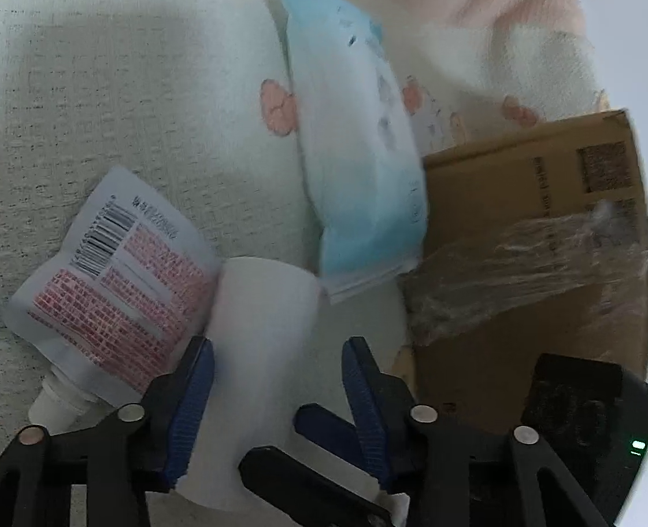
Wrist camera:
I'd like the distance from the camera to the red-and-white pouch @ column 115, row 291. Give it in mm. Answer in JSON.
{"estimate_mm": 105}

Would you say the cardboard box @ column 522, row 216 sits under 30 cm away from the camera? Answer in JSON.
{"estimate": true}

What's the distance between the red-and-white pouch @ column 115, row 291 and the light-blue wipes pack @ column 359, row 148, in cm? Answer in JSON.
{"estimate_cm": 12.6}

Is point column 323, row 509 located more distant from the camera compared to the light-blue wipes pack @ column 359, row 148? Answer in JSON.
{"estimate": false}

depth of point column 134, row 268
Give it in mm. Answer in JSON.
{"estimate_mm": 111}

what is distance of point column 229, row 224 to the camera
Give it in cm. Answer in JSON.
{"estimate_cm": 15.0}

